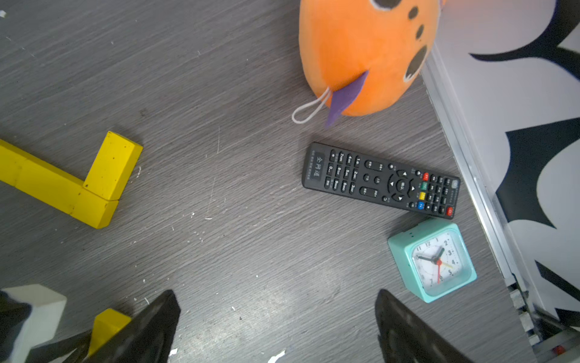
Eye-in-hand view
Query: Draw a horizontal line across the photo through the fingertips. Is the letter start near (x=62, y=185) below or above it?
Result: above
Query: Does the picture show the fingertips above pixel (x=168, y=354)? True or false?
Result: true
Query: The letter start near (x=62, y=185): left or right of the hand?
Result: left
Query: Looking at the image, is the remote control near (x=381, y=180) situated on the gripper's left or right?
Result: right
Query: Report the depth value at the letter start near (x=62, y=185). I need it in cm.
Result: 20.8
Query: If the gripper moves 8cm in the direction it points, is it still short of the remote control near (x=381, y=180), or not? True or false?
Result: true
